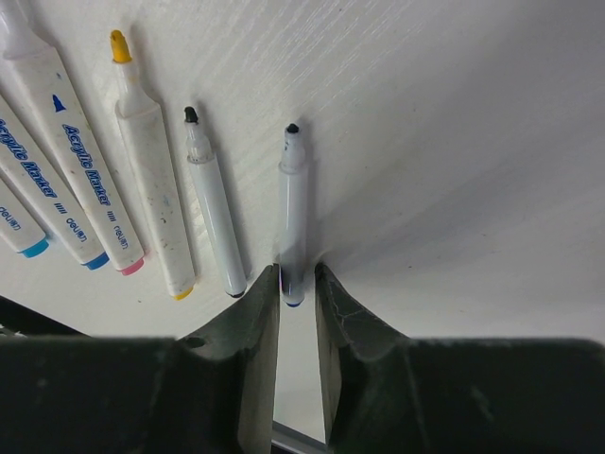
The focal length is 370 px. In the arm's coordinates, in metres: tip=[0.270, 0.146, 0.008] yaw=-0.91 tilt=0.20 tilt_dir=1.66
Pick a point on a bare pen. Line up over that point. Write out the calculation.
Bare pen: at (294, 208)
Spot straight below the gripper: (297, 269)
Error right in the picture: about 0.000 m
Error up in the picture: about 0.036 m
Picture right, in the arm's axes = (cos(yaw), sin(yaw)) = (cos(-0.91), sin(-0.91)) = (0.614, -0.790)
Picture up, in the arm's axes = (-sin(yaw), cos(yaw)) = (0.790, 0.614)
Move = error right * picture right + error up * picture up = 0.000 * (0.614, -0.790) + 0.036 * (0.790, 0.614) = (0.028, 0.022) m
Target = tip + move = (0.270, 0.146) + (0.028, 0.022) = (0.298, 0.168) m
Length of the move = sqrt(0.028^2 + 0.022^2) = 0.036 m
Lined up before moving (within 0.02 m)? 0.036 >= 0.02, so no
